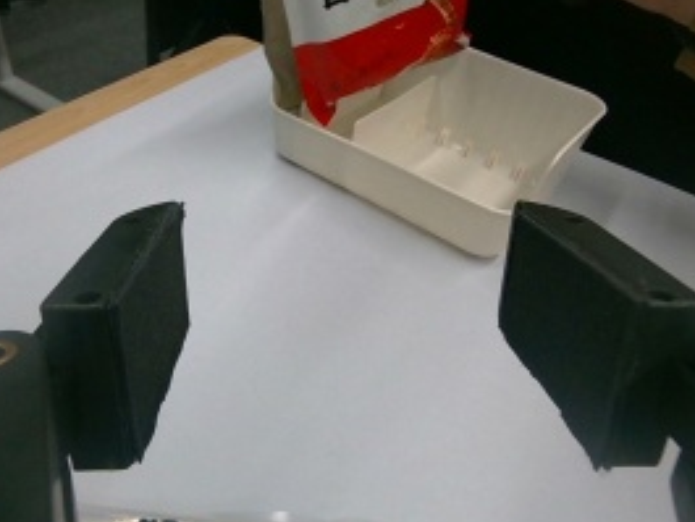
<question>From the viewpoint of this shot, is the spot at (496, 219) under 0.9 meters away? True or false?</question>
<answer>True</answer>
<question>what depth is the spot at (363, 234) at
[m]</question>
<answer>About 0.44 meters from the camera.</answer>
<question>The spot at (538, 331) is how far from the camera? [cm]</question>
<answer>10 centimeters or so.</answer>
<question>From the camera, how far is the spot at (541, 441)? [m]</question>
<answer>Looks like 0.33 meters.</answer>
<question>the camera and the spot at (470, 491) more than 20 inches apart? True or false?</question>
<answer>False</answer>
